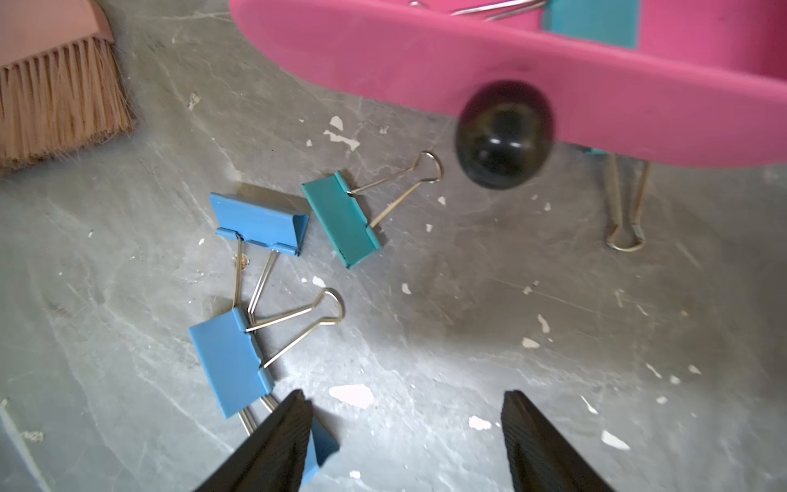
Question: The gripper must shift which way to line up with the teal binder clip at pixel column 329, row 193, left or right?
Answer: left

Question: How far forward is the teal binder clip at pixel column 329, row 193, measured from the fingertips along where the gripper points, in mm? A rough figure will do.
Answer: 97

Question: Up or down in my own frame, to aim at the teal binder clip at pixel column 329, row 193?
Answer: up

